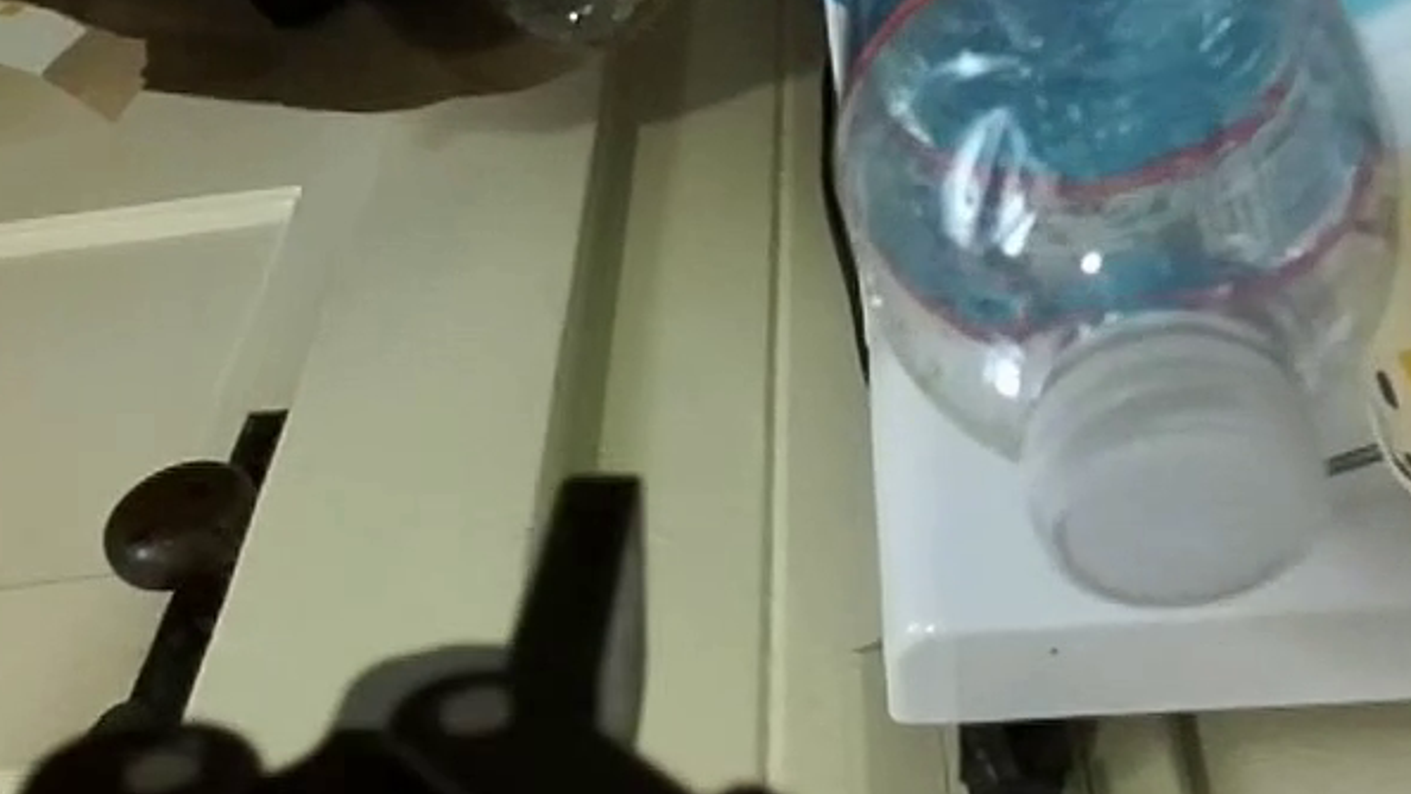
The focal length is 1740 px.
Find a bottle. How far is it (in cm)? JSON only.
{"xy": [1115, 174], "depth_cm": 17.2}
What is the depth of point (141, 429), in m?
0.782
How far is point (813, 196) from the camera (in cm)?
62.9
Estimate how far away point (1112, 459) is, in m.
0.159
